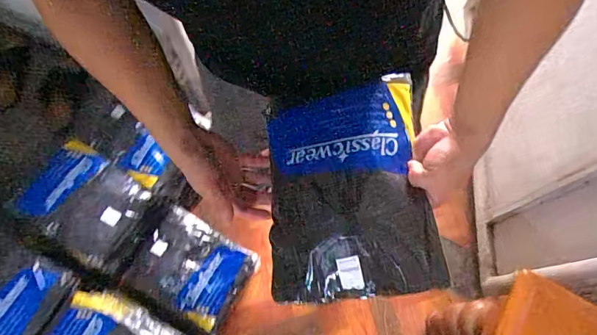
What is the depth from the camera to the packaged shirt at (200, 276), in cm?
110.0
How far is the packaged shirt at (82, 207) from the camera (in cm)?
103.0
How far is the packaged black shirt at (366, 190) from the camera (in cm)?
51.8
